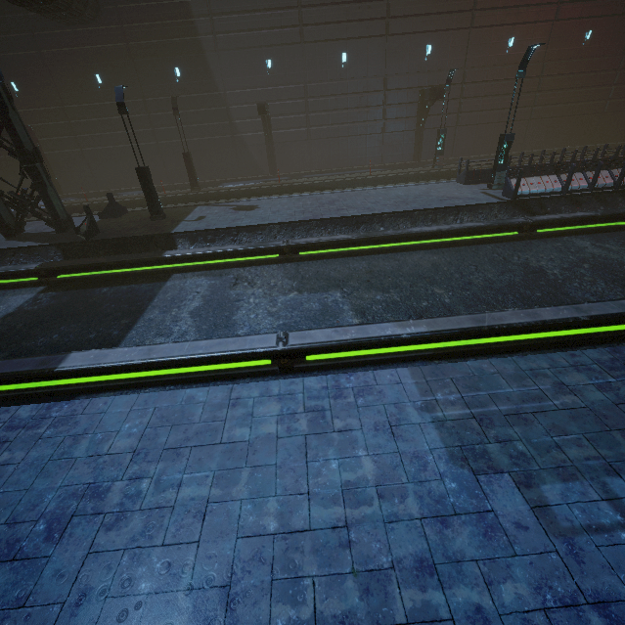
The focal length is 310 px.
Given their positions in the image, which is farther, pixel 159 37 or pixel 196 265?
pixel 159 37

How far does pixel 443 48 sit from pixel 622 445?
28669 mm

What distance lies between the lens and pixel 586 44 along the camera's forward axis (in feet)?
76.2

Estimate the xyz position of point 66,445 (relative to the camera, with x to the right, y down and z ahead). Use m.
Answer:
(-3.74, 2.01, 4.74)

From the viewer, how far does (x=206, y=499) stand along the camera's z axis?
12.8ft

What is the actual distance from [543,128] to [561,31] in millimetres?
6145

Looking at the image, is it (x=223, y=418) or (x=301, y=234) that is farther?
(x=301, y=234)

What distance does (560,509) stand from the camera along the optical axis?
11.5 feet

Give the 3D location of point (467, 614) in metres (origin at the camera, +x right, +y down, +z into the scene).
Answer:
(1.41, 2.75, 2.84)

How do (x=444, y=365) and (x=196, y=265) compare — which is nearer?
(x=444, y=365)

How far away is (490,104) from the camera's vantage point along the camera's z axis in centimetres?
2467

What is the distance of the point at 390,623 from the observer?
283cm

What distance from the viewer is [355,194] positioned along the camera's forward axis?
1768cm

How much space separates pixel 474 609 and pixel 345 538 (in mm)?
1280

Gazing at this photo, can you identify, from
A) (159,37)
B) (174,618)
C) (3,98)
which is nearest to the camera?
(174,618)

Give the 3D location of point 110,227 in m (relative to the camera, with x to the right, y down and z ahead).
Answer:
(-10.09, -4.25, 15.59)

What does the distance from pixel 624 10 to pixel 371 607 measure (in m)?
37.6

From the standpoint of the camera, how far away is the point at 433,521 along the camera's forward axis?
3500 mm

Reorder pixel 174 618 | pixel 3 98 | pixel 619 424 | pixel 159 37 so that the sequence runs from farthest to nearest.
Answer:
1. pixel 159 37
2. pixel 3 98
3. pixel 619 424
4. pixel 174 618

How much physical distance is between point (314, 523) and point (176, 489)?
1.84 meters

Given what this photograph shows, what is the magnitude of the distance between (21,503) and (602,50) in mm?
38868

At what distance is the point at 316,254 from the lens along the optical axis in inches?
505

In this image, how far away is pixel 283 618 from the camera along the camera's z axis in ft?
9.57
